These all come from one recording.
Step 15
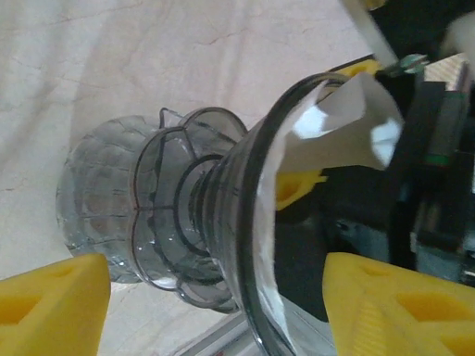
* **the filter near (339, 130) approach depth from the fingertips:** 44 millimeters
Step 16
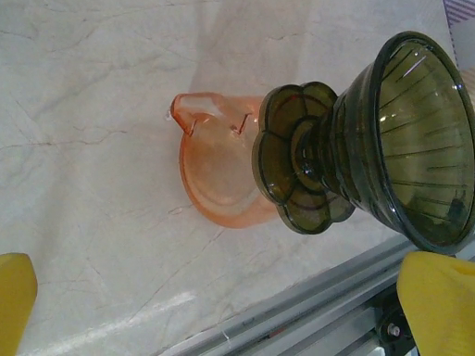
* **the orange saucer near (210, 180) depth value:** 275 millimeters
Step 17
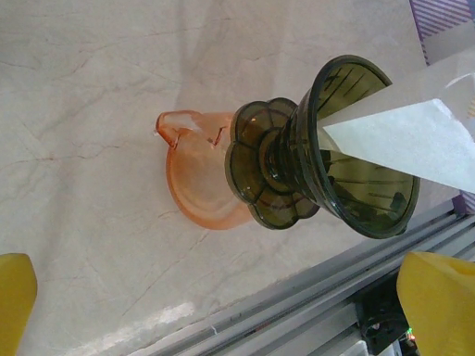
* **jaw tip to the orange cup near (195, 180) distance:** 219 millimeters
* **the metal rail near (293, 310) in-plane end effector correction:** Right: 81 millimeters; down: 248 millimeters
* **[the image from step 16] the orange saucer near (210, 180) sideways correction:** Left: 2 millimeters
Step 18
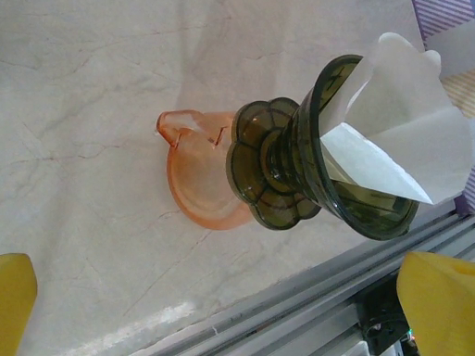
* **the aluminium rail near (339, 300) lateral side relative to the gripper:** Right
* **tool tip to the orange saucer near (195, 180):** 218 millimeters
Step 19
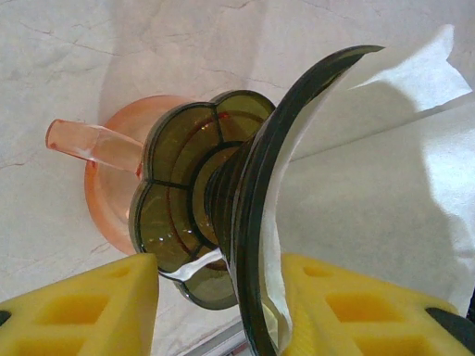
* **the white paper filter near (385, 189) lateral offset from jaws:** Right: 60 millimeters
